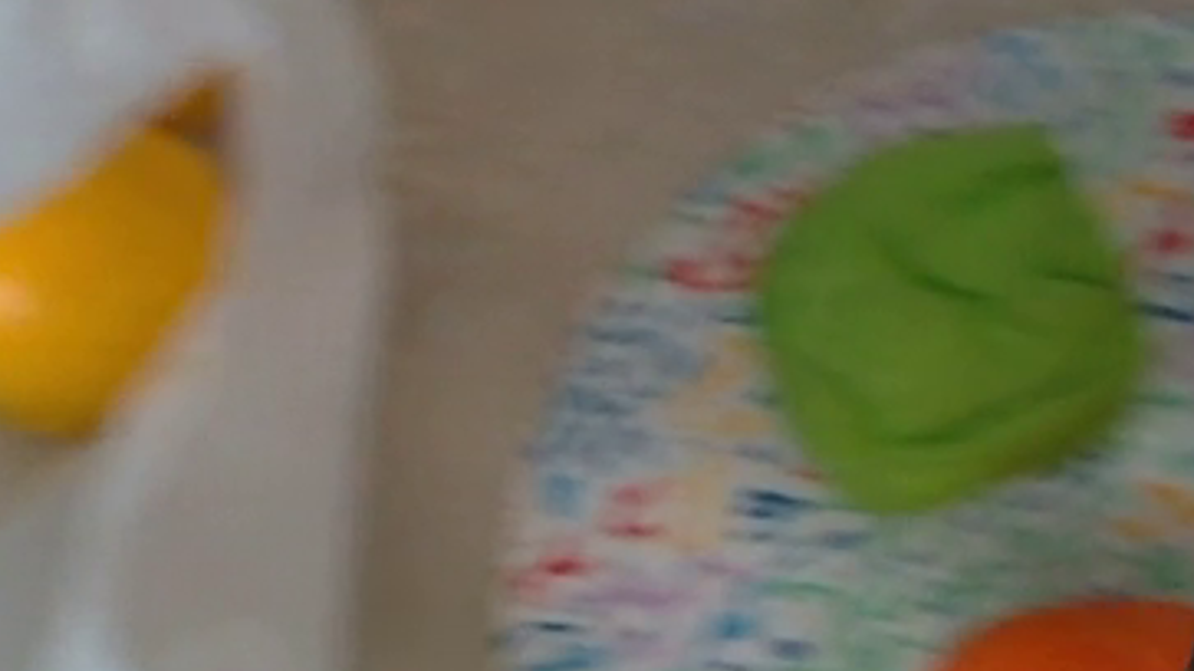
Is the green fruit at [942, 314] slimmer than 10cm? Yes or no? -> Yes
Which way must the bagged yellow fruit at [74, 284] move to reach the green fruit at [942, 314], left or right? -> Right
